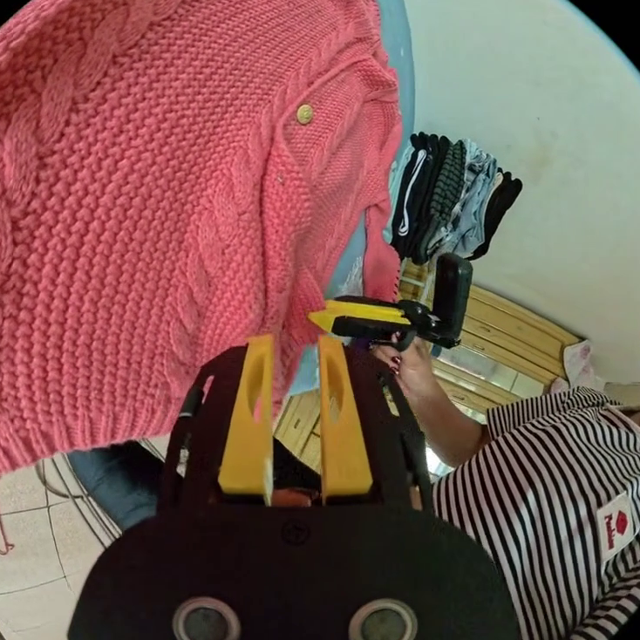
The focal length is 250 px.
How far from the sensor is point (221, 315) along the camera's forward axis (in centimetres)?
16.4

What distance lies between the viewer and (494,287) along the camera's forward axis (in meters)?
1.50

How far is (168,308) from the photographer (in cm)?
12.2

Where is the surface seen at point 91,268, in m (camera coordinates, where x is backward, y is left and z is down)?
(-0.075, 0.096, -0.026)

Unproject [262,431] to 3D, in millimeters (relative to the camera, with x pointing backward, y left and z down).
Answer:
(-72, 18, 35)

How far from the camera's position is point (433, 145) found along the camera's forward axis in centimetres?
60.2

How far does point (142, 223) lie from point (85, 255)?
1.24 inches

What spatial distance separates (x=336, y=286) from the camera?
17.82 inches

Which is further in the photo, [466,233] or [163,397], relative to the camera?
[466,233]

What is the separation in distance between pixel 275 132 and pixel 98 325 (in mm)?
167

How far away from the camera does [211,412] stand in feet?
0.25

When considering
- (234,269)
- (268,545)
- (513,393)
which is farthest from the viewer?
(513,393)

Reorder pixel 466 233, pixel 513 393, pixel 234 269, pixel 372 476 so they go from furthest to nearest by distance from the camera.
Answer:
pixel 513 393, pixel 466 233, pixel 234 269, pixel 372 476

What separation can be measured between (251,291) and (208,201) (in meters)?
0.07

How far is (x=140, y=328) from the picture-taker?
0.11 metres

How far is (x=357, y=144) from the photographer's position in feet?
0.86

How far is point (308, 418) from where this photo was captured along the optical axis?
1574mm

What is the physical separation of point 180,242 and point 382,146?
41.2 centimetres

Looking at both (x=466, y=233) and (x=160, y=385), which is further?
(x=466, y=233)

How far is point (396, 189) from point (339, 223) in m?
0.41

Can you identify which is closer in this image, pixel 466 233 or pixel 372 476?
pixel 372 476

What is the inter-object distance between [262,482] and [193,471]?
21 millimetres

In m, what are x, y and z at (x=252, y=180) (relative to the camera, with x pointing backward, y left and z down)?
(-0.138, 0.040, -0.089)
